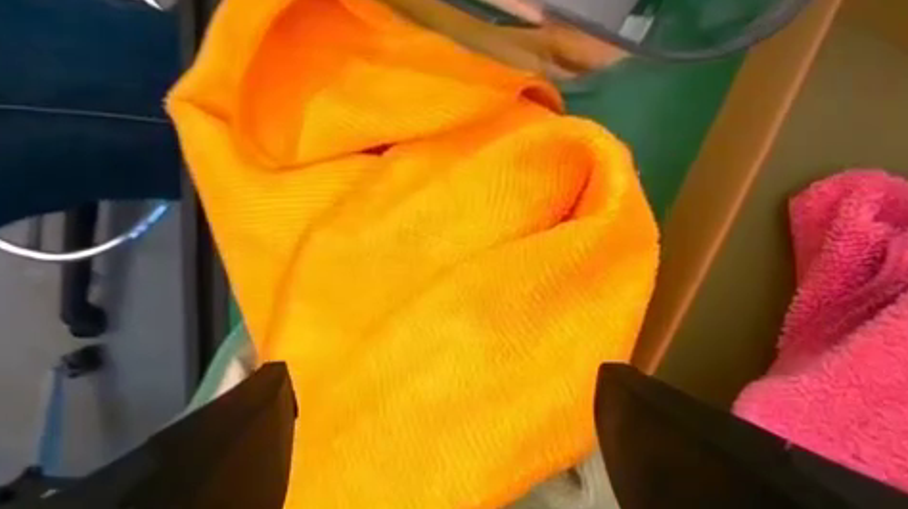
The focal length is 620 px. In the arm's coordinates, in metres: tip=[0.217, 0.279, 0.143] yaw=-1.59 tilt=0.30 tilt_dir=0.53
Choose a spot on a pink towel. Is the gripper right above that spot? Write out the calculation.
Pink towel: at (880, 393)
Going straight down, the gripper lands at: (466, 329)
Error right in the picture ≈ 0.115 m
Error up in the picture ≈ -0.016 m
Picture right, in the arm's axes = (cos(yaw), sin(yaw)) = (cos(-1.59), sin(-1.59)) = (-0.019, -1.000)
Picture up, in the arm's axes = (-sin(yaw), cos(yaw)) = (1.000, -0.019)
Move = error right × picture right + error up × picture up = 0.115 × (-0.019, -1.000) + (-0.016) × (1.000, -0.019) = (-0.018, -0.115) m
Target = tip + move = (0.217, 0.279) + (-0.018, -0.115) = (0.199, 0.164) m
Length of the move = √((-0.018)² + (-0.115)²) = 0.116 m
Lined up (within 0.02 m)? 0.116 ≥ 0.02, so no
